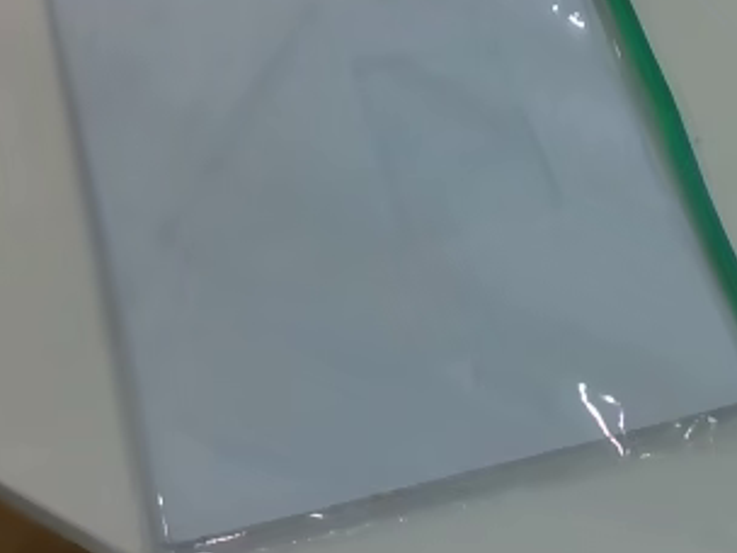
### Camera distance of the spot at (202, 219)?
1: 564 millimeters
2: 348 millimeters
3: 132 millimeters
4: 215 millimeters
1

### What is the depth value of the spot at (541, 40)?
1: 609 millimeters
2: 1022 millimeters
1

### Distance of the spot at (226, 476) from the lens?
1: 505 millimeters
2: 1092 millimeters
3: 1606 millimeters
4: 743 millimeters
1

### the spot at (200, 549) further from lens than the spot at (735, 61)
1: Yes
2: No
2

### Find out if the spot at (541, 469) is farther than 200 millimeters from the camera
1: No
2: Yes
2

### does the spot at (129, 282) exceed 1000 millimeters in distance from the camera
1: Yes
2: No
2

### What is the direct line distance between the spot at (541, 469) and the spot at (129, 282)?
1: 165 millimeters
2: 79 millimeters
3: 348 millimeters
1

